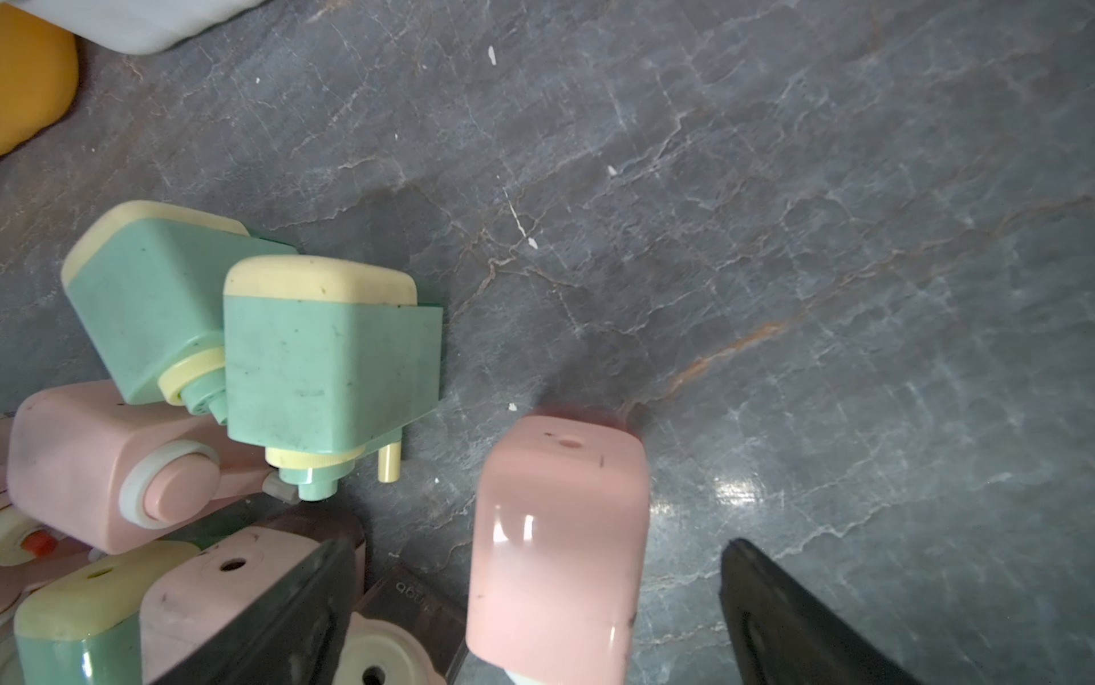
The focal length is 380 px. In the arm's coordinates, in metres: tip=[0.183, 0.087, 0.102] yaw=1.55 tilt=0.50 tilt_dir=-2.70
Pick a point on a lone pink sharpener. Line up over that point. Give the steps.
Lone pink sharpener: at (559, 534)
Going straight down, the gripper lands at: (551, 526)
Gap right in the image ~ 0.002 m
Gap up in the image ~ -0.002 m
Image right, in the arm's axes = (cos(yaw), sin(yaw)) = (cos(1.55), sin(1.55)) = (0.021, 1.000)
Image up, in the arm's axes = (-sin(yaw), cos(yaw)) = (-1.000, 0.021)
Move = gap right * image right + gap up * image up = 0.002 * (0.021, 1.000) + (-0.002) * (-1.000, 0.021) = (0.002, 0.002) m
Target = tip + move = (0.183, 0.087) + (0.002, 0.002) = (0.185, 0.089) m
Distance to move = sqrt(0.002**2 + 0.002**2) = 0.003 m
Lined up already (within 0.02 m)? 0.003 < 0.02, so yes
